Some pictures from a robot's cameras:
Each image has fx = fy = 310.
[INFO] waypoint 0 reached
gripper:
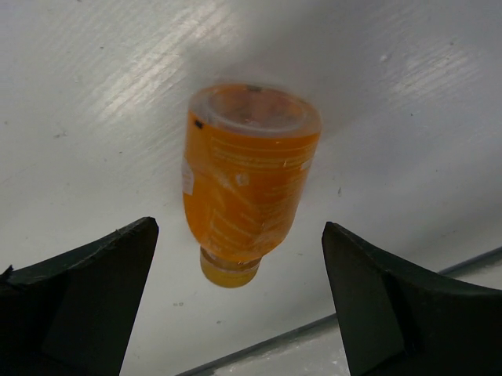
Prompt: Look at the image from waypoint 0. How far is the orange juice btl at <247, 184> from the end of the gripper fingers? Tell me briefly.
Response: Around 2.4 cm to the orange juice btl at <247, 184>.

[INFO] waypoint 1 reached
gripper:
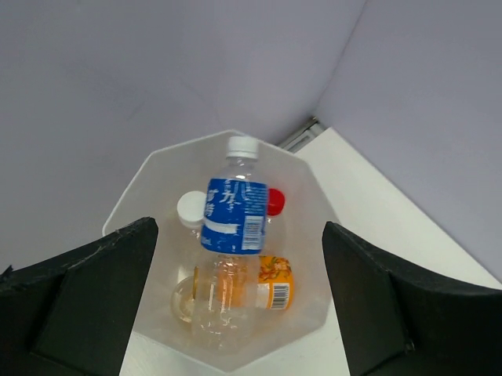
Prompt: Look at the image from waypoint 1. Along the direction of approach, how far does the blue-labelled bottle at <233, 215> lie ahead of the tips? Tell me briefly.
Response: The blue-labelled bottle at <233, 215>: 7.3 cm.

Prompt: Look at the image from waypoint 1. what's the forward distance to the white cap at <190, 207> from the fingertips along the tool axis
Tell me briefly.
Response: Approx. 12.1 cm.

